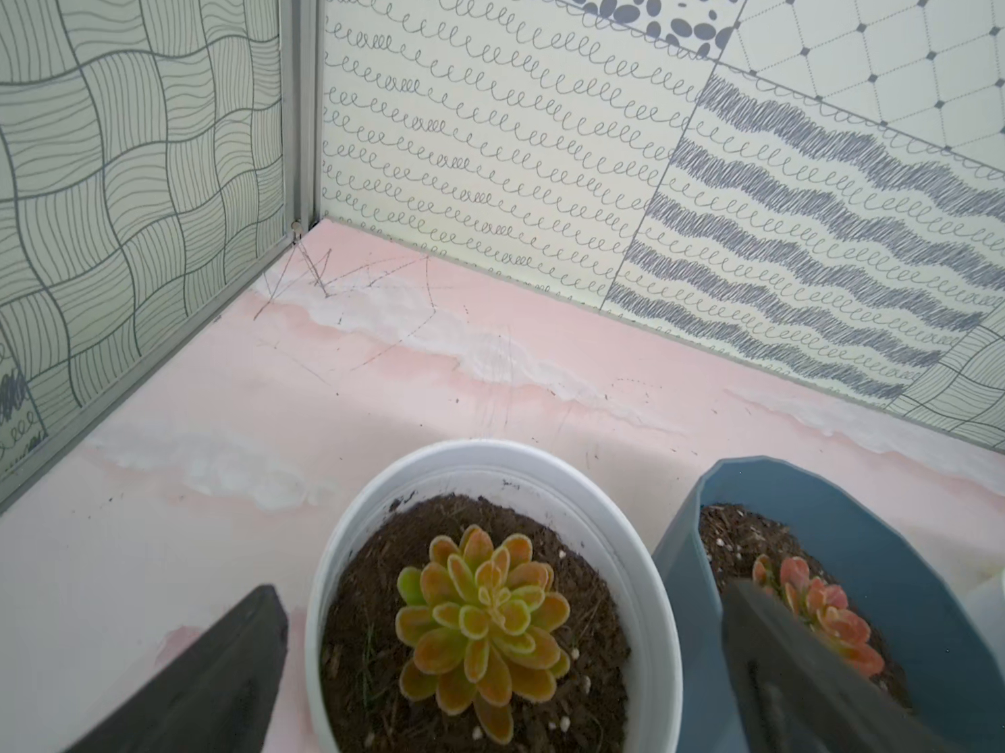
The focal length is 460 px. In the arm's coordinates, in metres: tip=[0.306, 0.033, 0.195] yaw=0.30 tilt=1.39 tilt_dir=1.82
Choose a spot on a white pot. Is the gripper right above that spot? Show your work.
White pot: at (505, 472)
Where the gripper would land: (434, 743)
Error right in the picture ≈ 0.020 m
Error up in the picture ≈ 0.095 m
Picture right, in the arm's axes = (cos(yaw), sin(yaw)) = (cos(0.30), sin(0.30)) = (0.955, 0.296)
Picture up, in the arm's axes = (-sin(yaw), cos(yaw)) = (-0.296, 0.955)
Move = error right * picture right + error up * picture up = 0.020 * (0.955, 0.296) + 0.095 * (-0.296, 0.955) = (-0.009, 0.097) m
Goal = tip + move = (0.306, 0.033) + (-0.009, 0.097) = (0.297, 0.130) m
Distance to move = sqrt((-0.009)^2 + 0.097^2) = 0.097 m
Lined up (within 0.02 m)? 0.097 >= 0.02, so no
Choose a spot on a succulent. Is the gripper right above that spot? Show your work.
Succulent: at (478, 616)
Where the gripper would land: (434, 743)
Error right in the picture ≈ 0.007 m
Error up in the picture ≈ 0.027 m
Picture right, in the arm's axes = (cos(yaw), sin(yaw)) = (cos(0.30), sin(0.30)) = (0.955, 0.296)
Picture up, in the arm's axes = (-sin(yaw), cos(yaw)) = (-0.296, 0.955)
Move = error right * picture right + error up * picture up = 0.007 * (0.955, 0.296) + 0.027 * (-0.296, 0.955) = (-0.001, 0.028) m
Goal = tip + move = (0.306, 0.033) + (-0.001, 0.028) = (0.305, 0.061) m
Distance to move = sqrt((-0.001)^2 + 0.028^2) = 0.028 m
Lined up (within 0.02 m)? 0.028 >= 0.02, so no
